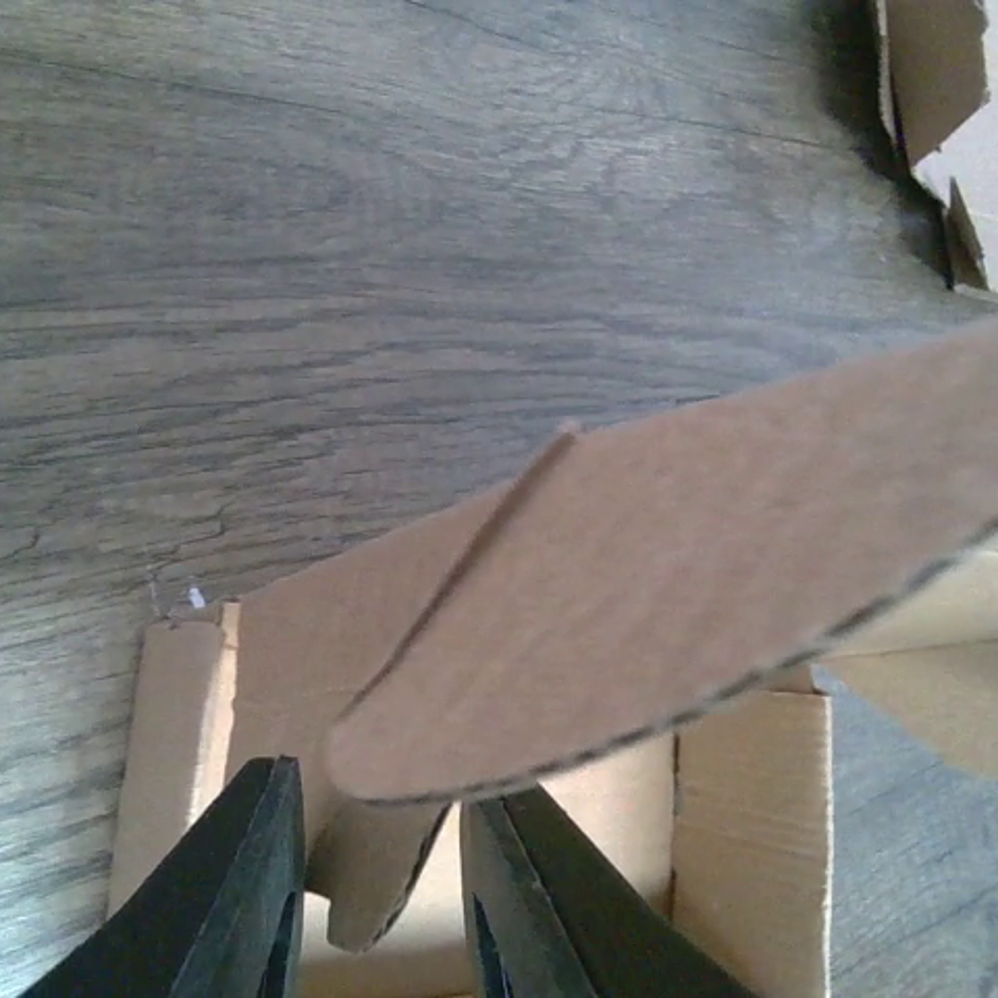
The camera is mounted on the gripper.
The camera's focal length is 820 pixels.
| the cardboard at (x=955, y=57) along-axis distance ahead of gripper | 30.8 centimeters |
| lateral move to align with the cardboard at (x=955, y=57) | 23.7 centimeters right |
